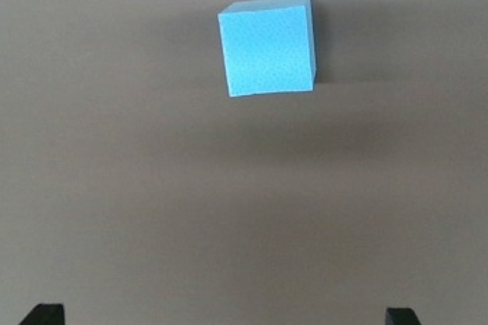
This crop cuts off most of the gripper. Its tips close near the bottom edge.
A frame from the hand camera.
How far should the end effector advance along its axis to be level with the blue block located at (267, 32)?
22.4 cm forward.
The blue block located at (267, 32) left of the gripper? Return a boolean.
False
